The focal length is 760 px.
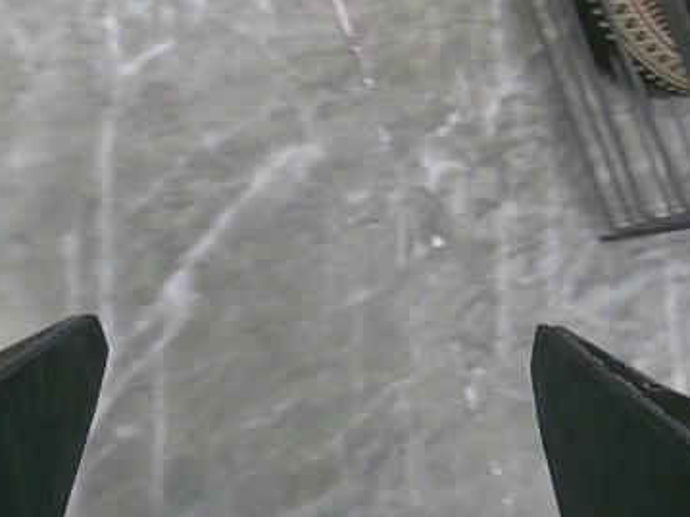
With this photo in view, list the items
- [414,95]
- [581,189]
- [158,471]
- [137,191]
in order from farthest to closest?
[581,189] > [414,95] > [137,191] > [158,471]

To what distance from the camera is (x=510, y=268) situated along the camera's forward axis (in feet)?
1.179

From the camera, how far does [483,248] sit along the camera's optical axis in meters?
0.356

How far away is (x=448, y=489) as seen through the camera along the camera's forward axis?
12.61 inches

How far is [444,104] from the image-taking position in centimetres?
36.8

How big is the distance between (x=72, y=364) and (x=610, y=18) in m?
0.323

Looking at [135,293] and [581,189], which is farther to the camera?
[581,189]

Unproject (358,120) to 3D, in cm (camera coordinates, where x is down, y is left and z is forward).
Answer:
(-6.4, -0.6, 34.6)

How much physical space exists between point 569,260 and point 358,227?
0.115 m

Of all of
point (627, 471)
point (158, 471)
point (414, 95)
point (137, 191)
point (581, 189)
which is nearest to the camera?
point (627, 471)

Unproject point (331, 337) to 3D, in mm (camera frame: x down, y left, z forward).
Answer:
(33, 6, 316)

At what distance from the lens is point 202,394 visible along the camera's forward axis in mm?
290

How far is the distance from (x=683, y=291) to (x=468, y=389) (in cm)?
14.7

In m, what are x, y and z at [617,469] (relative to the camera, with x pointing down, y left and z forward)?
(0.029, -0.037, 0.103)

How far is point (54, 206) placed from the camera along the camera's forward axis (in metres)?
0.285

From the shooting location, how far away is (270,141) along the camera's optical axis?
1.072 feet

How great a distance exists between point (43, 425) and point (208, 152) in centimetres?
20.6

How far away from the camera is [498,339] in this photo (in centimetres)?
34.7

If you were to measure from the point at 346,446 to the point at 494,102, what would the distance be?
0.188m

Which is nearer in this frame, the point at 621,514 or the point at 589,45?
the point at 621,514

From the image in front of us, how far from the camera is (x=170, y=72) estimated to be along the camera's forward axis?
0.316 meters

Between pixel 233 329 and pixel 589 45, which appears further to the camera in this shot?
pixel 589 45

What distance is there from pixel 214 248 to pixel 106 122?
67mm
